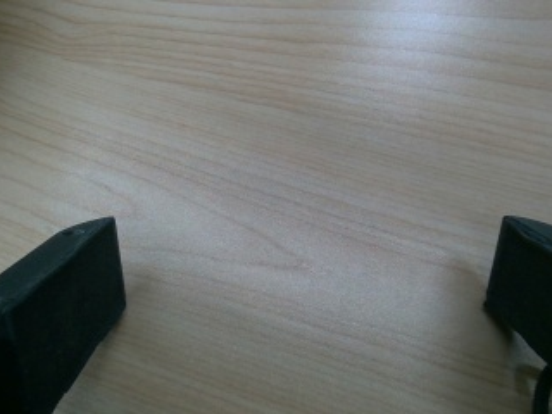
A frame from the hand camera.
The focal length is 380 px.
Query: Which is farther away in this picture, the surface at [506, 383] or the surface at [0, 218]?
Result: The surface at [0, 218]
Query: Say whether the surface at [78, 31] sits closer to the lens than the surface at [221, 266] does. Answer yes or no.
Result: No
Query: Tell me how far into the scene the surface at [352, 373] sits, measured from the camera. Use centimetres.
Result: Around 9.1 centimeters
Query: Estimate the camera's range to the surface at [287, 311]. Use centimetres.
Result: Around 9.8 centimeters
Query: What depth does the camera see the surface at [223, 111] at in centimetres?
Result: Around 12.6 centimeters
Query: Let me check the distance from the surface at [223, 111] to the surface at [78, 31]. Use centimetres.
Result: Around 7.1 centimeters
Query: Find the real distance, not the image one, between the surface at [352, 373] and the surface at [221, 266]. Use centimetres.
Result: Around 4.4 centimeters
